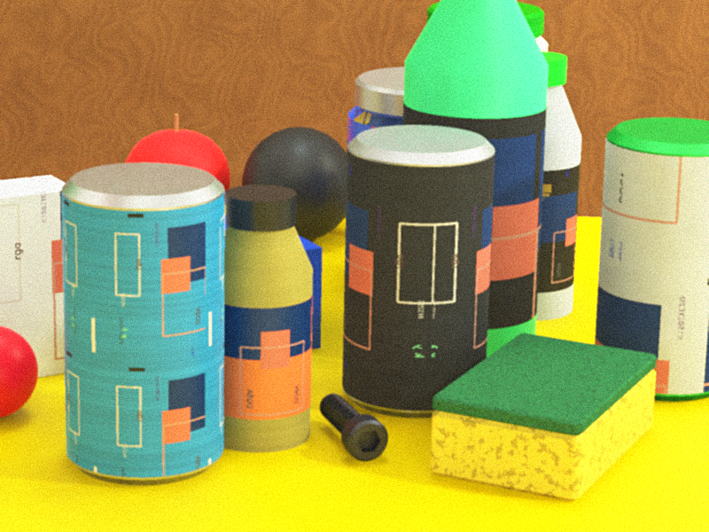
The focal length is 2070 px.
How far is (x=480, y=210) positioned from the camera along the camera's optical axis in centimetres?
91.4

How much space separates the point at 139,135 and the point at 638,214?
26.58 inches

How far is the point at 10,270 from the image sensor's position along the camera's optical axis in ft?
3.12

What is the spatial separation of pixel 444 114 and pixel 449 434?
0.625 feet

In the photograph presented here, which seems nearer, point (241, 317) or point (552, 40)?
point (241, 317)

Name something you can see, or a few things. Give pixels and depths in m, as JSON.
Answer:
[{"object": "bottle", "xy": [266, 322], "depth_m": 0.870}, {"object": "can", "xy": [144, 321], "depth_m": 0.824}]

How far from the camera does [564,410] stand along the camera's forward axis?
2.767 feet

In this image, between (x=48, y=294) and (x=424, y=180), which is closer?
(x=424, y=180)

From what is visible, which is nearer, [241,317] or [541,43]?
[241,317]

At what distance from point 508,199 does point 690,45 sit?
1.822 feet

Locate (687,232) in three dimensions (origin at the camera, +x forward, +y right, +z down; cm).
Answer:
(93.3, 15.0, -1.5)

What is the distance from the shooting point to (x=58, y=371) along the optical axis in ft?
3.20

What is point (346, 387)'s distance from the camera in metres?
0.95

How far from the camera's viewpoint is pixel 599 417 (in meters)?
0.85

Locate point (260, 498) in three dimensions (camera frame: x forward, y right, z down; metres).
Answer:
(0.837, -0.038, 0.094)

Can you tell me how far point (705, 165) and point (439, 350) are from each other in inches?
5.72

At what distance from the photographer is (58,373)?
97.6 centimetres

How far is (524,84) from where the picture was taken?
0.98m
